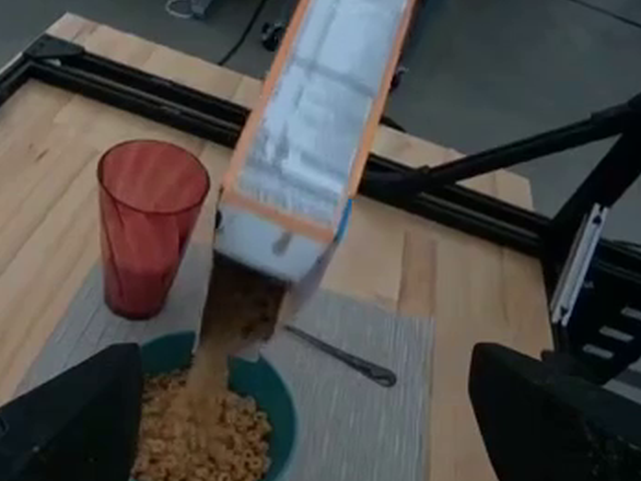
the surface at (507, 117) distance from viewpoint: 3.008 m.
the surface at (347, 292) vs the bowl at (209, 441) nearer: The bowl at (209, 441).
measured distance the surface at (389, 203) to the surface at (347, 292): 0.188 m.
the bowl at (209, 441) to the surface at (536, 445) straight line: 0.399 m.
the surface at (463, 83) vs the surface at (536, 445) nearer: The surface at (536, 445).
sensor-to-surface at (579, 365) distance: 0.712 m.
